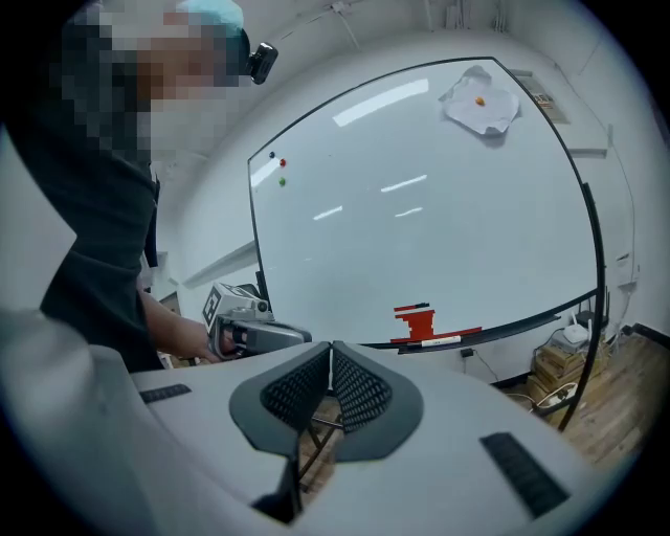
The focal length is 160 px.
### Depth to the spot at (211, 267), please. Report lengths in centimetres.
The depth is 158.9 cm.

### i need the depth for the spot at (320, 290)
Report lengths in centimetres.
It's 50.5 cm away.

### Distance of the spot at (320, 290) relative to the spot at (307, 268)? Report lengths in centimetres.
Somewhere around 8.6 cm.

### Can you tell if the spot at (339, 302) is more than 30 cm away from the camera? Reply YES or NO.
YES

